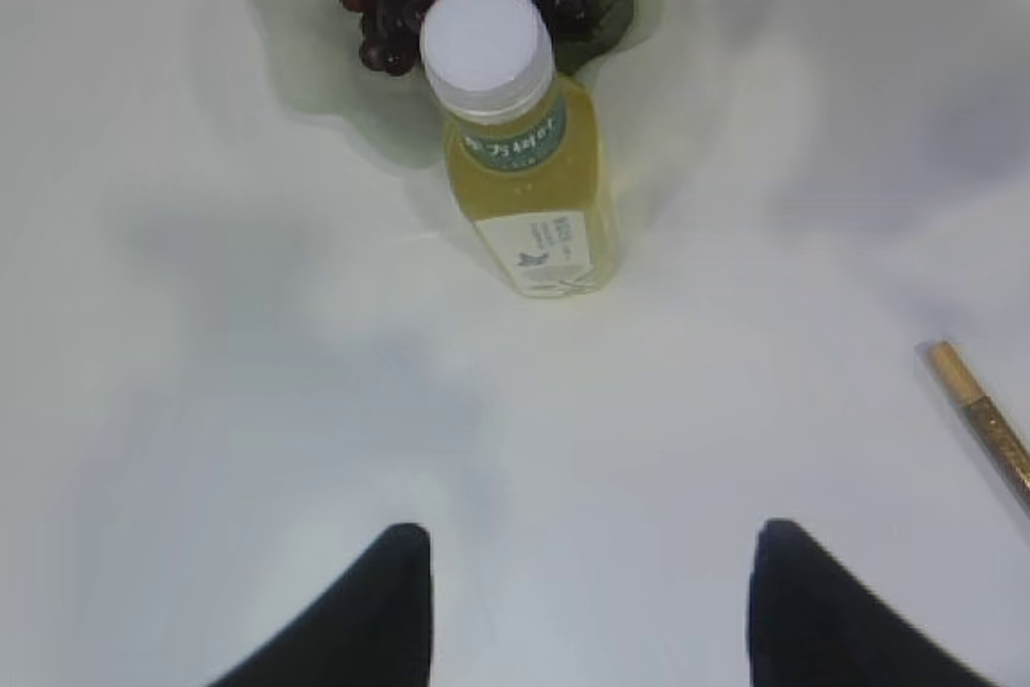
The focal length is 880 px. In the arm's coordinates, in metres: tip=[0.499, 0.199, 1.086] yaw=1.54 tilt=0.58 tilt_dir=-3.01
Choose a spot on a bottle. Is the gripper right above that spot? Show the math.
Bottle: at (522, 129)
Going straight down, the gripper lands at: (645, 548)
Error right in the image ≈ -0.036 m
Error up in the image ≈ 0.140 m
Image right, in the arm's axes = (cos(yaw), sin(yaw)) = (cos(1.54), sin(1.54)) = (0.031, 1.000)
Image up, in the arm's axes = (-sin(yaw), cos(yaw)) = (-1.000, 0.031)
Move = error right × image right + error up × image up = -0.036 × (0.031, 1.000) + 0.140 × (-1.000, 0.031) = (-0.141, -0.032) m
Target = tip + move = (0.499, 0.199) + (-0.141, -0.032) = (0.358, 0.167) m
Length of the move = √((-0.141)² + (-0.032)²) = 0.145 m
Lined up (within 0.02 m)? 0.145 ≥ 0.02, so no
